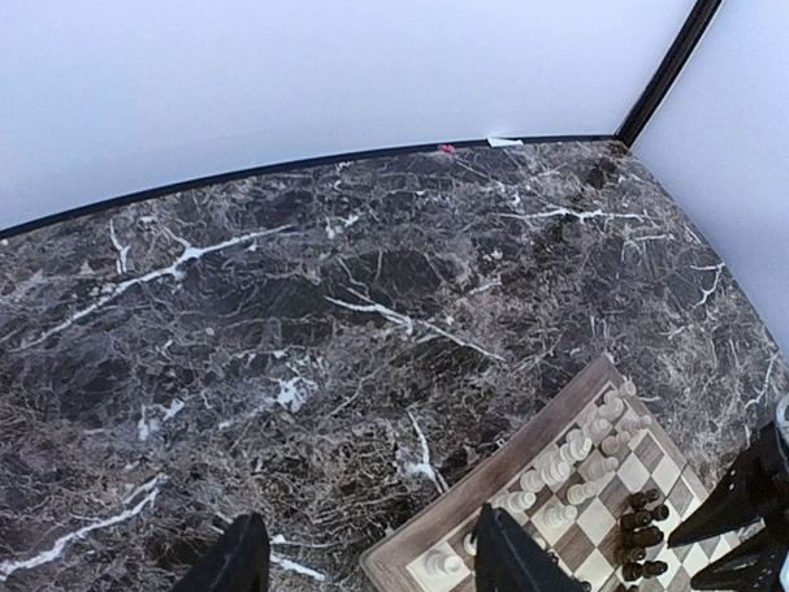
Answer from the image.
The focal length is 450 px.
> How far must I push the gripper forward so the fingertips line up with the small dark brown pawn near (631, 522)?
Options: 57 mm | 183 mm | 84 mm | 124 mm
124 mm
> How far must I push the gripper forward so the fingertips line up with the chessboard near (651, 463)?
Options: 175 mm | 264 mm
175 mm
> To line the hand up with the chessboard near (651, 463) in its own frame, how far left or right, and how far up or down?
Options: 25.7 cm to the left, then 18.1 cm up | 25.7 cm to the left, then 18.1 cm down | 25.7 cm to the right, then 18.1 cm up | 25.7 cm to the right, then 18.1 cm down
25.7 cm to the right, then 18.1 cm down
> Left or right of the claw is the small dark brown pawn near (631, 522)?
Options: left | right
right
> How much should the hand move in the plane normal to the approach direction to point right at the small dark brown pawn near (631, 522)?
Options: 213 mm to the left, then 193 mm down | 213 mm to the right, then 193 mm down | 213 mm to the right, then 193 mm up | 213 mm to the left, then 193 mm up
213 mm to the right, then 193 mm down
